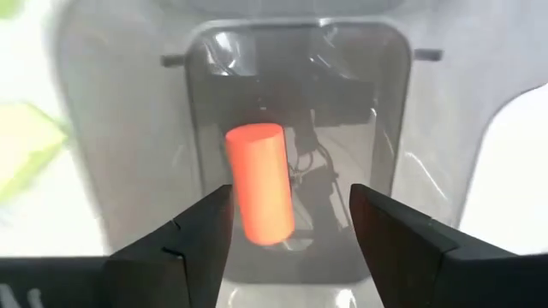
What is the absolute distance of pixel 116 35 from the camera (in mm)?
153

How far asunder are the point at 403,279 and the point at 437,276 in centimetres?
1.4

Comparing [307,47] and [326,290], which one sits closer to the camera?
[307,47]

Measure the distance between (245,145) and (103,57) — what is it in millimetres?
103

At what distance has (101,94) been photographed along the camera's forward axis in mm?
165

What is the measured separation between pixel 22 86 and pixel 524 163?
1.013 feet

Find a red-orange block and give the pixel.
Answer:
(259, 181)

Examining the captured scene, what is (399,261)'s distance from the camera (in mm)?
75

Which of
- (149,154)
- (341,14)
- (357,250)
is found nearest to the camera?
(341,14)

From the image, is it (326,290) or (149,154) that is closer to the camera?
(149,154)

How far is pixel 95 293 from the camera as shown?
36mm

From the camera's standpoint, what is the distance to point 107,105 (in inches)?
6.57

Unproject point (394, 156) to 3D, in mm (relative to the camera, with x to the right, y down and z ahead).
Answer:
(75, 2, 171)

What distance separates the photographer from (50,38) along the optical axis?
0.154m

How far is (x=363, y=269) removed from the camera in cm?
20.4

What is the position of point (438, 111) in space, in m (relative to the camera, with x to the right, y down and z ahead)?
(0.097, -0.024, 0.161)

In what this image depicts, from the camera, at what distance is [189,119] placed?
0.168 m

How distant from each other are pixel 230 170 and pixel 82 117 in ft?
0.316
